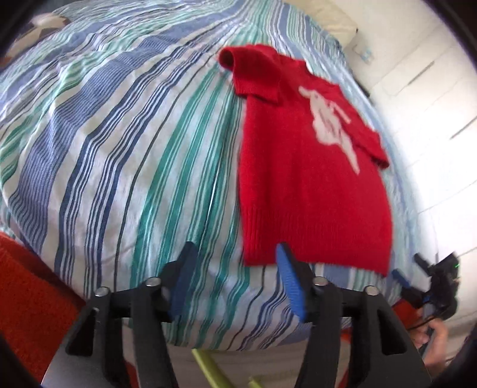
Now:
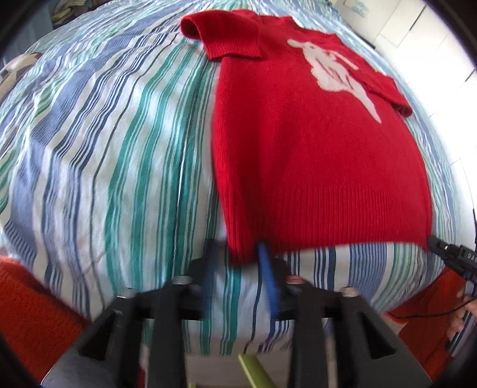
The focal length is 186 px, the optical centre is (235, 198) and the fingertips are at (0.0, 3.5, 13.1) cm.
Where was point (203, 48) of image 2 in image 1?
[232, 80]
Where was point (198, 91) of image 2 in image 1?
[230, 124]
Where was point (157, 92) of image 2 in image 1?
[196, 115]
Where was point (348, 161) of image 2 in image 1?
[332, 203]
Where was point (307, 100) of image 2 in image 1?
[308, 150]
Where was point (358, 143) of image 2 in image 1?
[341, 189]
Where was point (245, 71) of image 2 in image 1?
[265, 114]
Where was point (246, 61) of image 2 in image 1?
[267, 104]
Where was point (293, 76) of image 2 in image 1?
[300, 126]
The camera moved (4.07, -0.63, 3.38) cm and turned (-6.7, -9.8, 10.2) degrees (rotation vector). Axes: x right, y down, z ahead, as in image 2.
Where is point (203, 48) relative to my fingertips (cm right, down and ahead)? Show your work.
Same point in image 1: (232, 80)
Lens distortion: too large to triangulate
Estimated depth ~ 17.8 cm
Right of the camera ~ -4.1 cm
Down from the camera ~ -19.3 cm
From the fingertips = (right, down, depth) - fingertips = (-4.1, -19.3, 17.8) - (0.0, 3.5, 13.1) = (-4.1, -22.8, 4.7) cm
Between the fingers? no
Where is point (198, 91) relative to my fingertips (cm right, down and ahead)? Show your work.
Same point in image 1: (230, 124)
Lens distortion: significant, but it mostly cancels in the depth
With the camera's turn undone = (230, 124) rotated by (6.7, 9.8, -10.2) degrees = (247, 96)
Shift in x = 247 - 198 = 49 px
Pixels from centre = 247 - 235 = 12 px
Depth = (focal length * move right - pixels from centre * move ahead) / shift = (186 * 4.07 - 12 * 3.38) / 49 = (757.02 - 40.56) / 49 = 716.46 / 49 = 14.6 cm
Right of the camera ~ -3.3 cm
Down from the camera ~ -9.7 cm
From the fingertips = (right, down, depth) - fingertips = (-3.3, -9.7, 14.6) - (0.0, 3.5, 13.1) = (-3.3, -13.2, 1.5) cm
Between the fingers? no
